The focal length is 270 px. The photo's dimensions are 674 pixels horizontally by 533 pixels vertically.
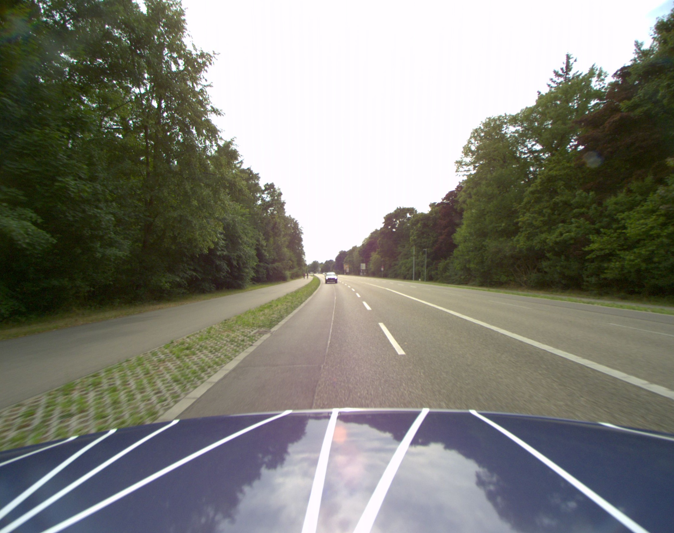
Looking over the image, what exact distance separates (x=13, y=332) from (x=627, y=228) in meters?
27.1

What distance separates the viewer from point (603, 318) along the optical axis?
8.25m

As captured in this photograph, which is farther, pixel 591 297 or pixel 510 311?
pixel 591 297

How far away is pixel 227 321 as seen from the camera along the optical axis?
30.3ft

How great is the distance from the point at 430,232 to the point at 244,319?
41810 mm

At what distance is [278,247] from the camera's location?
144 feet

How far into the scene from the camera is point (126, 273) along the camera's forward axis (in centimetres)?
1279

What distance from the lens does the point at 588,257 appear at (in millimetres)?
15085

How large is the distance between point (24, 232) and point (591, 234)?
2449 cm

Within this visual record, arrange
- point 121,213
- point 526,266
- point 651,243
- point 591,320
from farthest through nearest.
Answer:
point 526,266, point 651,243, point 121,213, point 591,320

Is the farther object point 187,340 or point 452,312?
point 452,312

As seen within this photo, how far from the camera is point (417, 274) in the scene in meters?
52.4

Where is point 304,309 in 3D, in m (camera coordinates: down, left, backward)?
(2.03, 1.47, -12.28)

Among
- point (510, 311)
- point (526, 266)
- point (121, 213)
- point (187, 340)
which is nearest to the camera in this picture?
point (187, 340)

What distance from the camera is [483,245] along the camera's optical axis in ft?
89.8

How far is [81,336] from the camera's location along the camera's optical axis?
7049 millimetres

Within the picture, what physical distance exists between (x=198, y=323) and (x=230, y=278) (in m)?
15.0

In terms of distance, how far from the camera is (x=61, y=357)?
17.5 feet

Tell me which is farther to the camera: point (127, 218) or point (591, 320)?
point (127, 218)

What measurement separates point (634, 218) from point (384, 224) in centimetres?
5922

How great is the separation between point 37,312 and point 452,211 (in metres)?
43.7

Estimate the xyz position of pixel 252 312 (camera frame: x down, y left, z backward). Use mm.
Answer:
(1969, 3602, -11259)

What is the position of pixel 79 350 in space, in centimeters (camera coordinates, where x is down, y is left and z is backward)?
(185, 563, -575)
